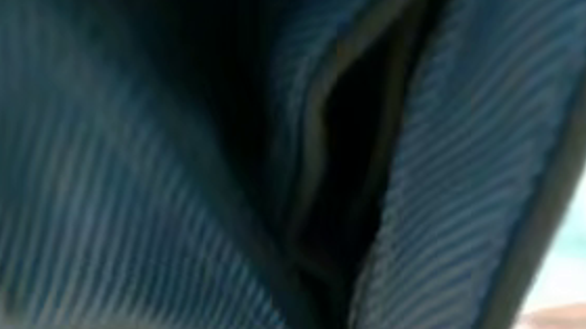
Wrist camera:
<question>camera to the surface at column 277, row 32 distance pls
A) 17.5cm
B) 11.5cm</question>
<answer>A</answer>
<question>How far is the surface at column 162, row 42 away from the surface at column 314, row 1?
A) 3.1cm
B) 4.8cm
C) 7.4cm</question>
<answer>B</answer>
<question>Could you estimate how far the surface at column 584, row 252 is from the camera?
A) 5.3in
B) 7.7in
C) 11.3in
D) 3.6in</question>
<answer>C</answer>
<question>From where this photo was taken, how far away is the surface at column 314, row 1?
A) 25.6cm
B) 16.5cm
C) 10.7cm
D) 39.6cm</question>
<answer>B</answer>
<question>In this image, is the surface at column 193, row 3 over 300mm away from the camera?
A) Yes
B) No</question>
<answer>B</answer>
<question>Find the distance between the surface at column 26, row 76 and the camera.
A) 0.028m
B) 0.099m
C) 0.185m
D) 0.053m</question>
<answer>C</answer>
